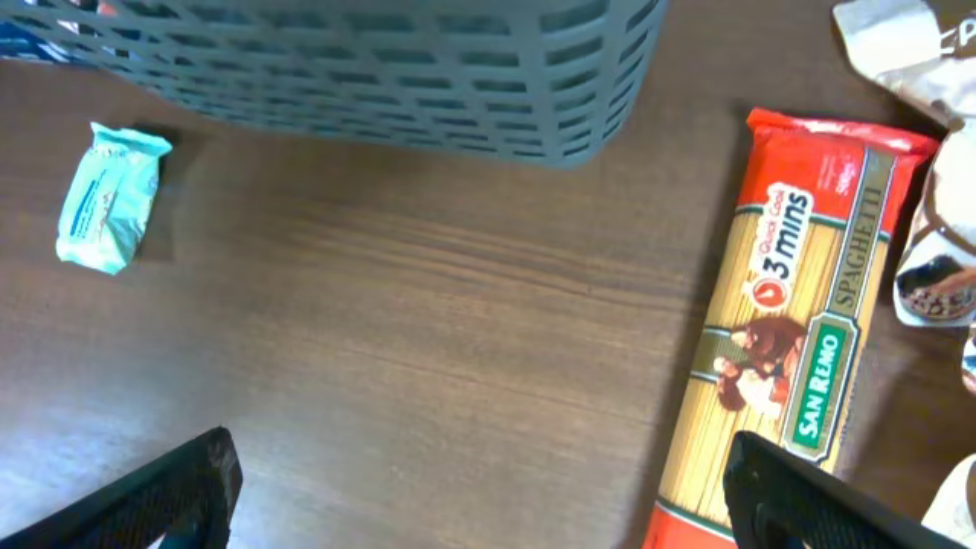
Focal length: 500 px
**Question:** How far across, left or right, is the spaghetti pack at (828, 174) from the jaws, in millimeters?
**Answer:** right 199 mm

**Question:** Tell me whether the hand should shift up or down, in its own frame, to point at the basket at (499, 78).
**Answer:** up

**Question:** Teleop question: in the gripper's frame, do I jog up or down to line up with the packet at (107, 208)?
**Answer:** down

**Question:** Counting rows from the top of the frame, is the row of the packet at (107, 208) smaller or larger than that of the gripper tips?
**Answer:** smaller

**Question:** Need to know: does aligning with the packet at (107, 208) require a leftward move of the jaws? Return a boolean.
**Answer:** true

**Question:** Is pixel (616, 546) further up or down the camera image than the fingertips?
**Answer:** down

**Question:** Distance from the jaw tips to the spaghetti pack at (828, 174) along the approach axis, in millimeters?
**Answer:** 212 mm

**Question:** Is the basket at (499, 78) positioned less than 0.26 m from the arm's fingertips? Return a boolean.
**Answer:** true

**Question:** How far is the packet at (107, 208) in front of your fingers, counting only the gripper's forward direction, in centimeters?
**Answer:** 31.5 cm

